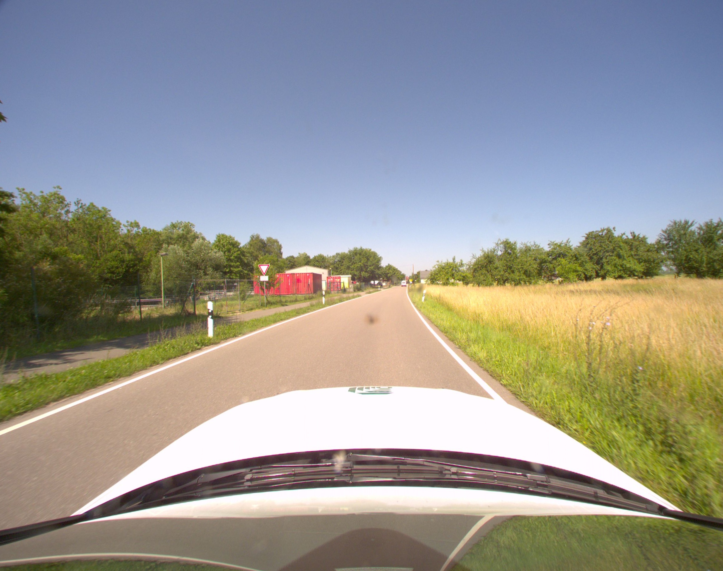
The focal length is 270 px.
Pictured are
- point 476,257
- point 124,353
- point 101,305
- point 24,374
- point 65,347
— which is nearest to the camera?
point 24,374

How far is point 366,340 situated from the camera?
7.25 m

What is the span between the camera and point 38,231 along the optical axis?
35.2 metres

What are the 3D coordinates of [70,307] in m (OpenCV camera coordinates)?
(-9.88, 0.76, 9.04)

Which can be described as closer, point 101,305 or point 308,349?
point 308,349

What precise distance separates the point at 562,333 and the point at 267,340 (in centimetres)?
762

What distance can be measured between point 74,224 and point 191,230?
22.1 m

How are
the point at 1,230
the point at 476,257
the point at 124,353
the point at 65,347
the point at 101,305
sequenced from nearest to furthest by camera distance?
the point at 124,353 < the point at 65,347 < the point at 101,305 < the point at 1,230 < the point at 476,257

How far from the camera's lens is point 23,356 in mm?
5938

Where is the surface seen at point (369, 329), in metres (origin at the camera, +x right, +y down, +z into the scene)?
(0.10, 1.49, 8.95)

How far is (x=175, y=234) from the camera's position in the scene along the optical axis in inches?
2218

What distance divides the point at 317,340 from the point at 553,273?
48.4 m

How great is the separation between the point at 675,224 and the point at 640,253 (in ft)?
17.8

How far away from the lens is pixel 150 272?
46850 mm

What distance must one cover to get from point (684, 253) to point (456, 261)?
28.8 m

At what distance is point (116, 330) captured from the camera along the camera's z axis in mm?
8992

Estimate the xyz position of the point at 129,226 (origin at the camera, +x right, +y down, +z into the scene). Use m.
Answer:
(-45.23, -10.73, 51.57)

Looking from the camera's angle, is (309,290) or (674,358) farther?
(309,290)

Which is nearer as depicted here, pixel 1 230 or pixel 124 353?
pixel 124 353

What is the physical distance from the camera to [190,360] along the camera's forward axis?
5612 mm

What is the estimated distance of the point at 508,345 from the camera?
5.40 m

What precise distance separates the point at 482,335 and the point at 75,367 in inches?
328

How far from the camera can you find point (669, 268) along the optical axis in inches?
1420
